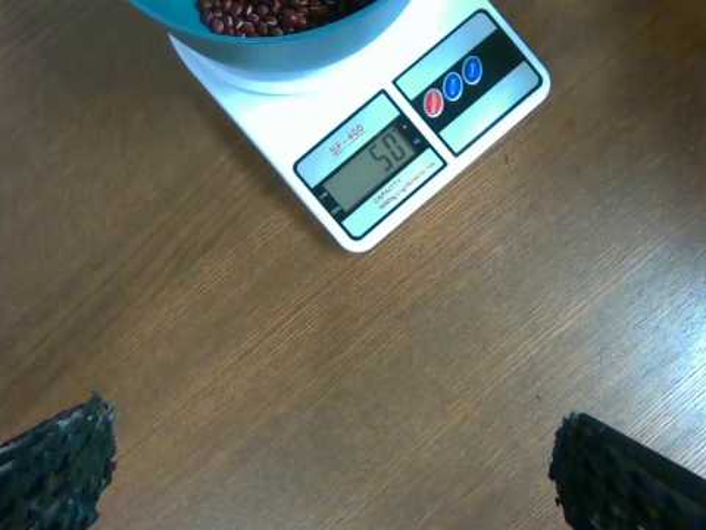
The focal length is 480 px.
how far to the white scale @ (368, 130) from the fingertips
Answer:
Around 8.0 inches
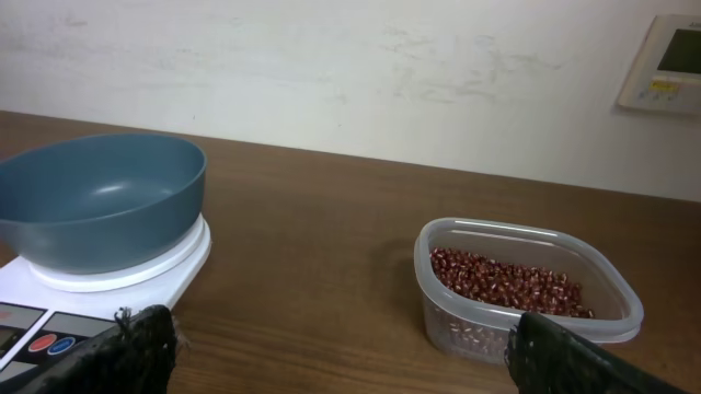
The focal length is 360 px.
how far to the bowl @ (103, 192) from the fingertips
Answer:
Around 14.7 inches
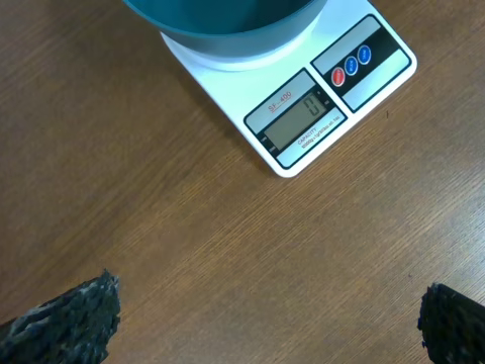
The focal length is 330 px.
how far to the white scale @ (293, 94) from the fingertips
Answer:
Around 8.1 inches
